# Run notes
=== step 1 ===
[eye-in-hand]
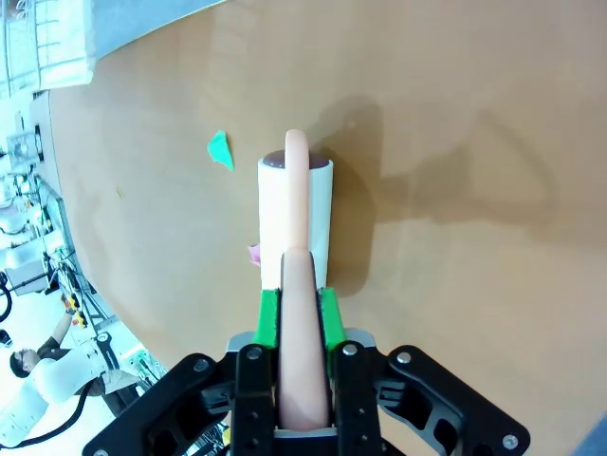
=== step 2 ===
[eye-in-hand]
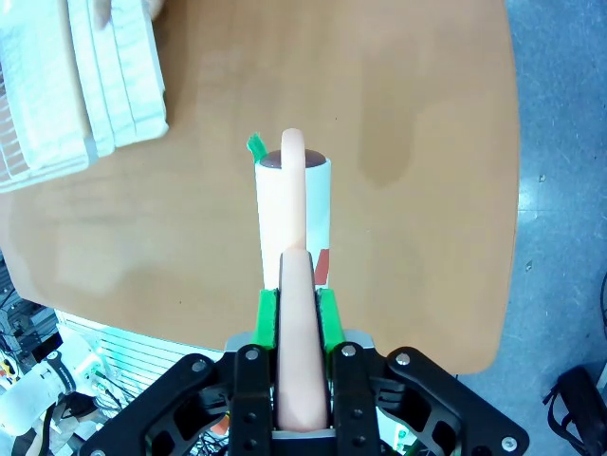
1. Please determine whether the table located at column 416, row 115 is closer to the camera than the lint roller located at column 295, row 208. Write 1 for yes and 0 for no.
0
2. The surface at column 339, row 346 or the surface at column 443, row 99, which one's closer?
The surface at column 339, row 346
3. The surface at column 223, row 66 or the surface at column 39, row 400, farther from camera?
The surface at column 39, row 400
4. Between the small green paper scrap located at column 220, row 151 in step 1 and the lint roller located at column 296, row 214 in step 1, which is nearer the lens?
The lint roller
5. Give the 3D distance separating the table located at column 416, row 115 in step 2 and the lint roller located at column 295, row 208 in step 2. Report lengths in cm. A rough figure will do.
22 centimetres
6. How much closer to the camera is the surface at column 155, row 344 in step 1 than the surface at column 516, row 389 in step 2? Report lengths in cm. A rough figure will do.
67 centimetres
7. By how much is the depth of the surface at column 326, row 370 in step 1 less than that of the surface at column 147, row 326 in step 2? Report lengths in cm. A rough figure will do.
45 centimetres
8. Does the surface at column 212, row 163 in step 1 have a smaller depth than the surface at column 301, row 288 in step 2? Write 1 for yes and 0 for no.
0
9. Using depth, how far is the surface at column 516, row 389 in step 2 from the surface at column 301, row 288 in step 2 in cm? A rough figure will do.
168 centimetres
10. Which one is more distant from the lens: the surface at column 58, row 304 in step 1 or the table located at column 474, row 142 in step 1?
The surface at column 58, row 304 in step 1
